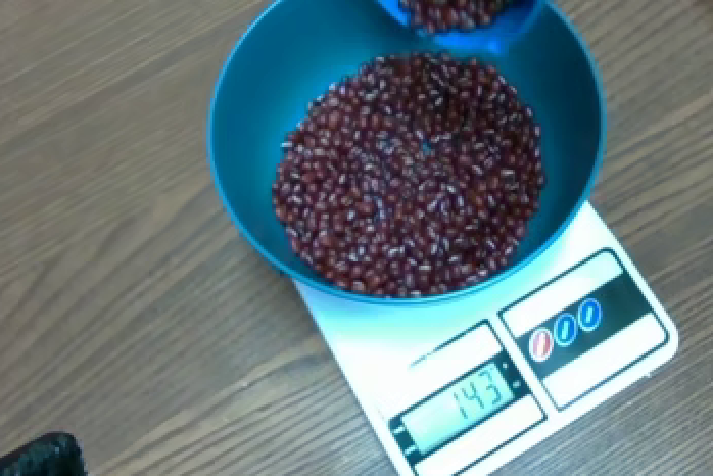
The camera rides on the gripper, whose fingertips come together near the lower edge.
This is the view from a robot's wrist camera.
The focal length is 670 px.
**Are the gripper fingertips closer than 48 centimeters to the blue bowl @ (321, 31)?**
Yes.

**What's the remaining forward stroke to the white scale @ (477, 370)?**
Approx. 19.0 centimeters.

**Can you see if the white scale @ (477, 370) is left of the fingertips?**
No.

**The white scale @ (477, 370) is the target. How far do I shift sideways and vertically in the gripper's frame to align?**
Right: 3.1 centimeters, down: 12.7 centimeters.

